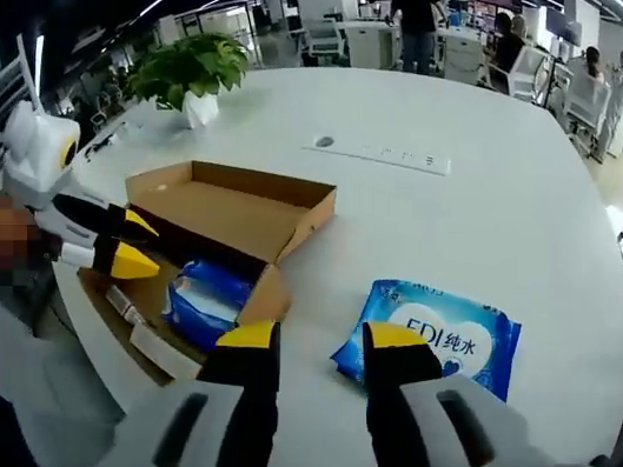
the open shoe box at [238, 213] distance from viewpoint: 31.9 cm
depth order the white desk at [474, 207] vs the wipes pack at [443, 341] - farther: The white desk
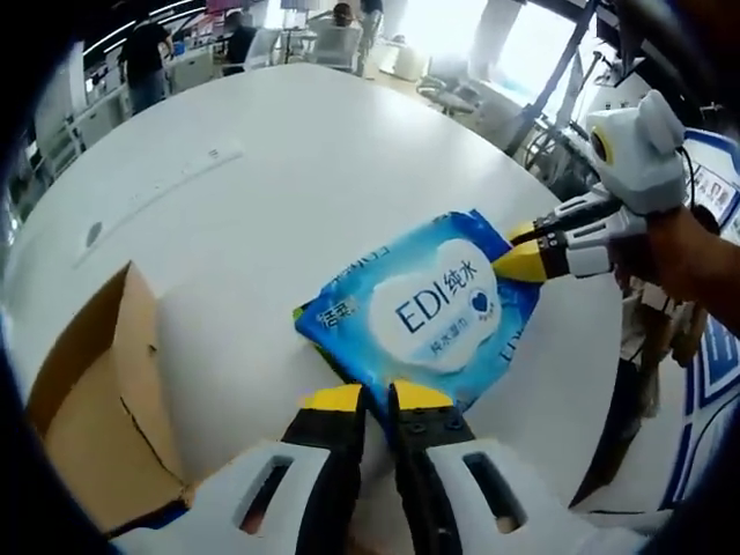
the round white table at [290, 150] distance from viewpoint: 27.2 cm
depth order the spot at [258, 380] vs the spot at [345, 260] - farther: The spot at [345, 260]
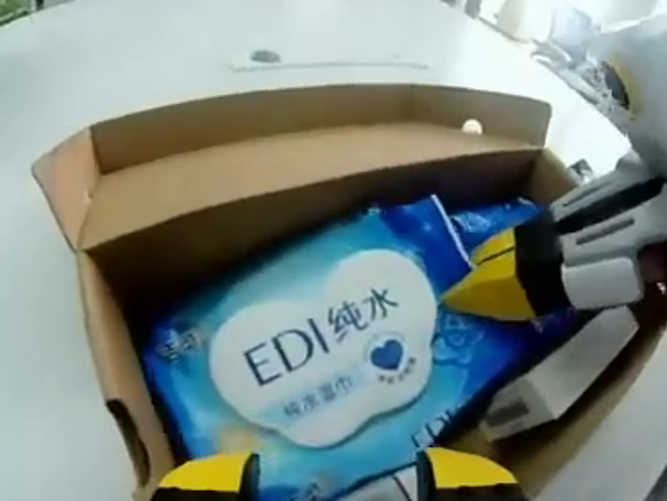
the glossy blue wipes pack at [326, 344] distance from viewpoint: 16.6 cm
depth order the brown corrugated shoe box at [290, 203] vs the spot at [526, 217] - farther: The spot at [526, 217]
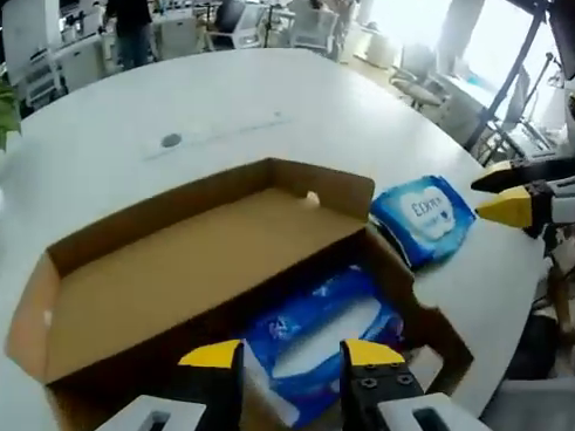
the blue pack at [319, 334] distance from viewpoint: 17.5 cm
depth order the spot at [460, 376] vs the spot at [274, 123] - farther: The spot at [274, 123]
